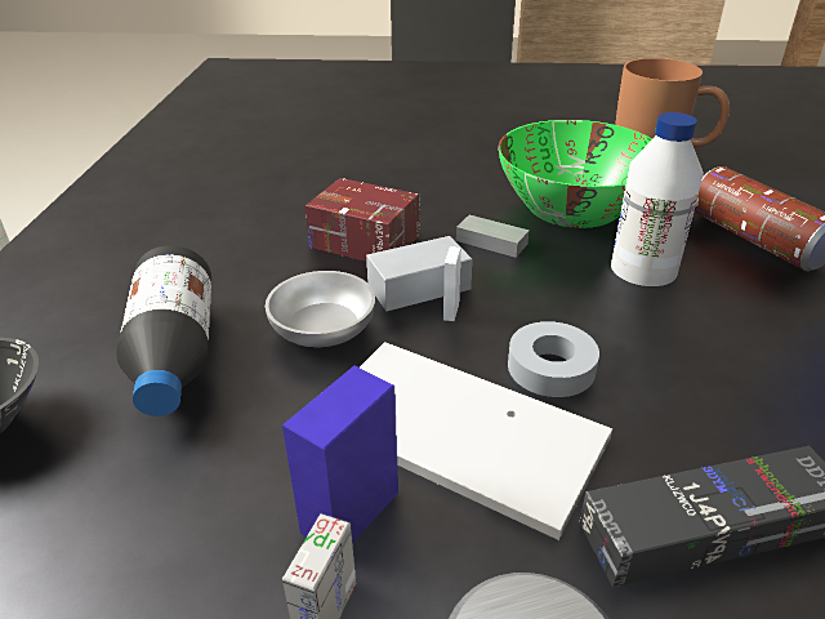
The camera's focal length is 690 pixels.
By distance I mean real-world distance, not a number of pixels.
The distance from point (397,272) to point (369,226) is 3 inches.
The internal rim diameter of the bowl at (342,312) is 3 inches.
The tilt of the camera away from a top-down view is 54°.
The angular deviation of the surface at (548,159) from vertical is 33°.
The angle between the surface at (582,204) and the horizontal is 63°.
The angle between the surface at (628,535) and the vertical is 90°.
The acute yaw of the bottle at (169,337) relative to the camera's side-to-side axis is 78°.
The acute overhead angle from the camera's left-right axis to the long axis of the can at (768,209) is 61°.
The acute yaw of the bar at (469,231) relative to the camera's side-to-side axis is 30°.
